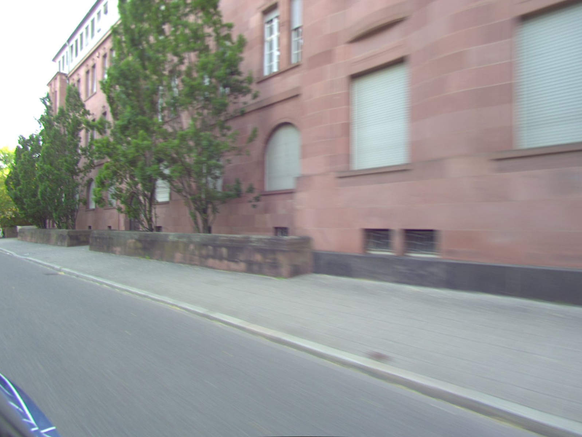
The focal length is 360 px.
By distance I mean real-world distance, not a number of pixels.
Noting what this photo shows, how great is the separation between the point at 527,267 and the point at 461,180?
1822 mm

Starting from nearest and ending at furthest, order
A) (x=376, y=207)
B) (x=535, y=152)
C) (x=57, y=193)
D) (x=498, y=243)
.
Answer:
(x=535, y=152)
(x=498, y=243)
(x=376, y=207)
(x=57, y=193)

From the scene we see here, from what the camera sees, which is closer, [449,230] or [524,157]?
[524,157]

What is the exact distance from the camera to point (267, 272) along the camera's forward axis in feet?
29.6

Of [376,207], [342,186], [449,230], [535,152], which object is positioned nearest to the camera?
[535,152]

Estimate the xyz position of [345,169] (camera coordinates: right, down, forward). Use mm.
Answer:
(1335, -1167, 8764)

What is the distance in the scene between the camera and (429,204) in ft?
23.0

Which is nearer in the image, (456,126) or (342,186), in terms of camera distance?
(456,126)

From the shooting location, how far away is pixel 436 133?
6950mm

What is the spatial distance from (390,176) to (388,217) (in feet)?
2.81

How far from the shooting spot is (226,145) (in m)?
11.9

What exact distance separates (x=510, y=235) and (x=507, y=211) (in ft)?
1.27

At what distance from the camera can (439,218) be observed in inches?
271

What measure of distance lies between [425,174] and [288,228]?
22.1ft

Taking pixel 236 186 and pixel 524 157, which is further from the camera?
pixel 236 186

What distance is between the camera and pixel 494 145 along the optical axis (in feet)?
20.6

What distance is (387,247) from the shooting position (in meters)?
8.11

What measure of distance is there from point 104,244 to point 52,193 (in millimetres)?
9981

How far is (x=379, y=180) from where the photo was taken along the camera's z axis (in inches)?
308

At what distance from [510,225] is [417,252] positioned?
1.94 m

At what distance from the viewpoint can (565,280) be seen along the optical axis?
5336 millimetres

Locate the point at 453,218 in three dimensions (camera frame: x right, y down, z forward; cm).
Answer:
(306, 0, 668)

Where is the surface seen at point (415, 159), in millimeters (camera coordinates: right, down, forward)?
(2597, -1188, 7438)
